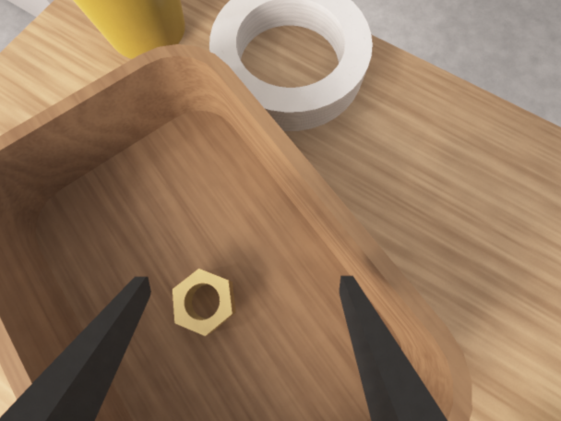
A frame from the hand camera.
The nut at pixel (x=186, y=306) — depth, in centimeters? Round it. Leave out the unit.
18
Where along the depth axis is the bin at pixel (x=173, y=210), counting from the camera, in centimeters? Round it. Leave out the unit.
21
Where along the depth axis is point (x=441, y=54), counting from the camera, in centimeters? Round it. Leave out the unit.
126
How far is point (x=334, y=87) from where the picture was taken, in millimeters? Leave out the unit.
210
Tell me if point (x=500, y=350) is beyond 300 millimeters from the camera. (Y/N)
N
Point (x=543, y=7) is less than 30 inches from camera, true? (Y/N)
N
